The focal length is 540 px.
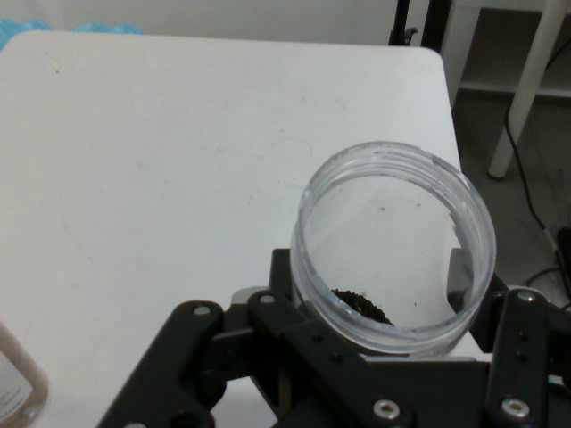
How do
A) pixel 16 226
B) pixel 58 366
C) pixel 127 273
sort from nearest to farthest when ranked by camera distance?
1. pixel 58 366
2. pixel 127 273
3. pixel 16 226

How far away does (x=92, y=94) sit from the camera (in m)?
0.672

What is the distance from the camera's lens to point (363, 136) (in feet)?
2.019

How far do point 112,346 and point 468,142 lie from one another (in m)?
1.153

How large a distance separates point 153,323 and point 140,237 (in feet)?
0.318

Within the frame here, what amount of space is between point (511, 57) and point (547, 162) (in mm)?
269

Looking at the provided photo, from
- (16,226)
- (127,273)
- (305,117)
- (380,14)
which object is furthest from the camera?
(380,14)

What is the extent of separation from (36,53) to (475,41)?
101.4 centimetres

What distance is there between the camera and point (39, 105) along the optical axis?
0.659 meters

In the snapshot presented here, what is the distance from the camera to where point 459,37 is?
113.0 centimetres

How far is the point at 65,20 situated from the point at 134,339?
3.018 ft

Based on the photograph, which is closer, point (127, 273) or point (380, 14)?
point (127, 273)

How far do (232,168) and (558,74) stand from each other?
0.941 m

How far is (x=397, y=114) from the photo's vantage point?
25.21 inches

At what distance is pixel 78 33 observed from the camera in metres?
0.764

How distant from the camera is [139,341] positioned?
451 mm

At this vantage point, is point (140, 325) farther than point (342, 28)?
No

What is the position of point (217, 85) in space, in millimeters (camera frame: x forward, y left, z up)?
(682, 87, 163)

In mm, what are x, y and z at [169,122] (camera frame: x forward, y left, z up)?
(636, 137, 107)

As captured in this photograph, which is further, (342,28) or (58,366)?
(342,28)

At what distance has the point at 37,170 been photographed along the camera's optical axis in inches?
23.03

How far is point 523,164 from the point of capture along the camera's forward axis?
132.0cm

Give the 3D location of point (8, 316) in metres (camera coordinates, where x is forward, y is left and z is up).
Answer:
(0.469, 0.239, -0.088)
